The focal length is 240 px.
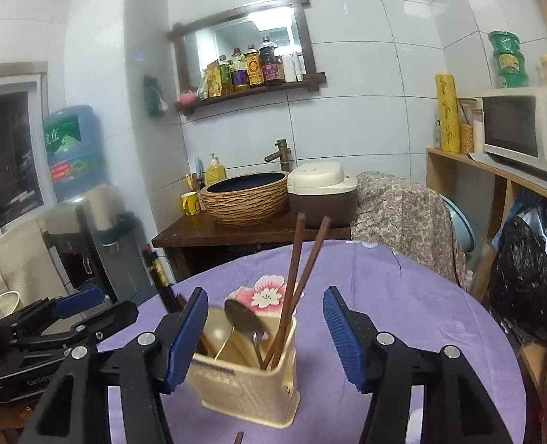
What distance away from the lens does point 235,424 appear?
0.235 metres

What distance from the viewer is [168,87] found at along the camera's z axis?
3.485 ft

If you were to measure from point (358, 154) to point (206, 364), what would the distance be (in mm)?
1153

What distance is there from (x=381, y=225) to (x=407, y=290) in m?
0.356

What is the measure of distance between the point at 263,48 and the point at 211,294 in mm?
1042

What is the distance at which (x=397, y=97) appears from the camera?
0.978 m

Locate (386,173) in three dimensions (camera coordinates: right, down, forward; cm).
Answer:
(54.8, -23.6, 107.6)

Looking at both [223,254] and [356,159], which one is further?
[223,254]

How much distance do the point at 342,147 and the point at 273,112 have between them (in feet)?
1.241

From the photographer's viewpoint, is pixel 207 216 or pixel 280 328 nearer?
pixel 280 328

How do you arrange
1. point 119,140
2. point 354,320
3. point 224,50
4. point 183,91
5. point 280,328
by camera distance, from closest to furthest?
point 354,320
point 280,328
point 119,140
point 224,50
point 183,91

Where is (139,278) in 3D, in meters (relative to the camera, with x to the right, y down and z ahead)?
(-0.662, 0.277, 1.048)

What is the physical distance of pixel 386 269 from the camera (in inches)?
19.50

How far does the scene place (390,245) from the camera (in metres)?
0.722

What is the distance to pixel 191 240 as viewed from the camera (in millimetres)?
904

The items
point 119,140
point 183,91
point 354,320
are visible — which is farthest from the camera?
point 183,91

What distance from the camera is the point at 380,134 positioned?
3.501 ft

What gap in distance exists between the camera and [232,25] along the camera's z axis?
96.1cm

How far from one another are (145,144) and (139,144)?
4.2cm

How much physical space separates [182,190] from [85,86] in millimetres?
791

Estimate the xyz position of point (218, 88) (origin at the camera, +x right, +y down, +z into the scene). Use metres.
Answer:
(-0.260, -0.646, 1.024)

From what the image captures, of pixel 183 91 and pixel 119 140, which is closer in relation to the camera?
pixel 119 140

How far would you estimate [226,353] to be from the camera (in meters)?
0.219
